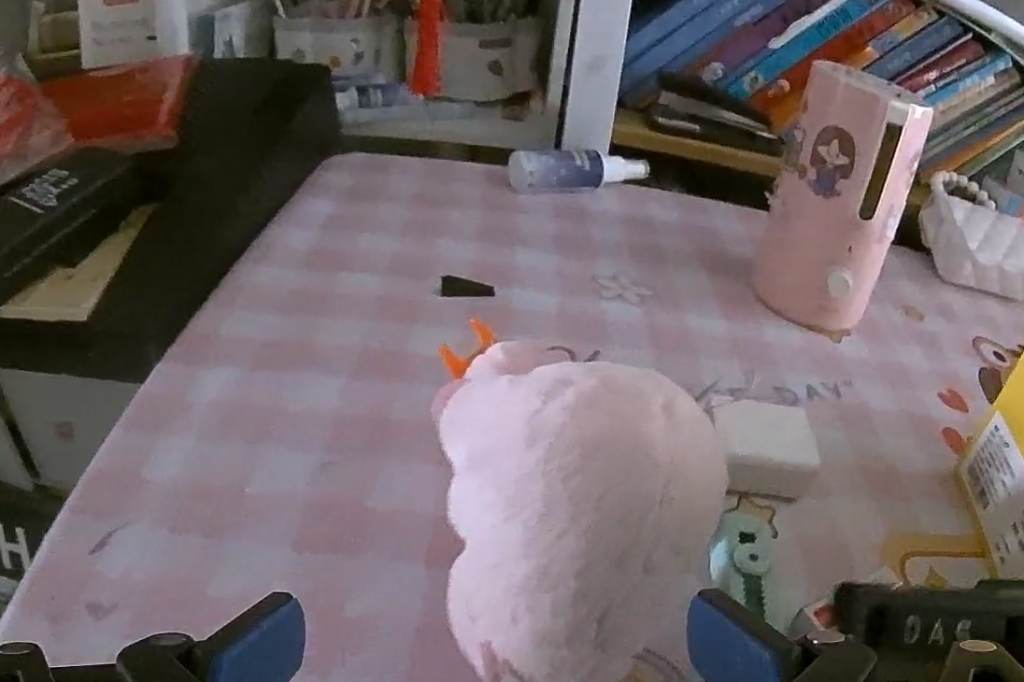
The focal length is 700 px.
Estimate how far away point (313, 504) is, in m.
0.276
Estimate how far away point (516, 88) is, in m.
0.670
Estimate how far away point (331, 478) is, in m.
0.288
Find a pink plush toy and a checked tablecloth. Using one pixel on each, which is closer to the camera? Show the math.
Pink plush toy: pixel (576, 527), depth ~ 18.1 cm
Checked tablecloth: pixel (309, 423), depth ~ 31.1 cm
Comparison: 18.1 < 31.1
Answer: pink plush toy
